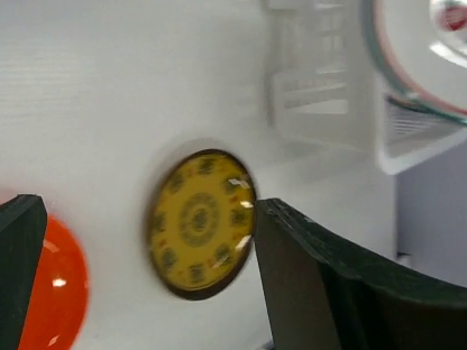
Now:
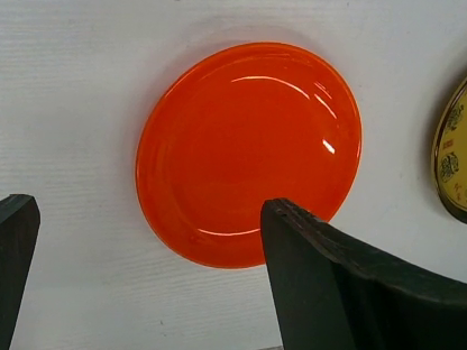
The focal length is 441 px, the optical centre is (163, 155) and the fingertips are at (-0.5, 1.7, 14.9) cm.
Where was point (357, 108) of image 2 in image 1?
[76, 237]
